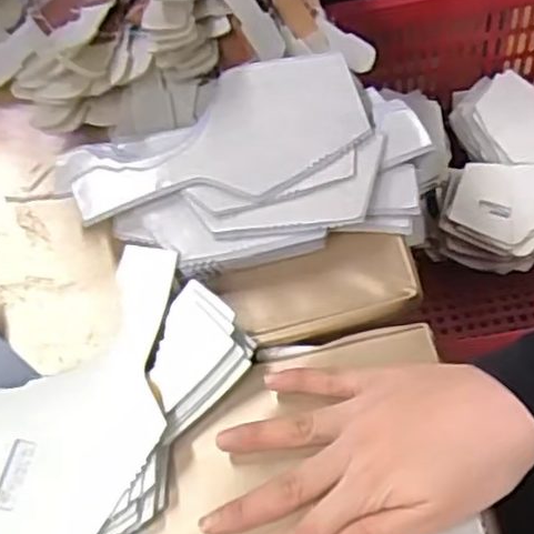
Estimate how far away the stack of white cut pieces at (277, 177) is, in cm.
46.3
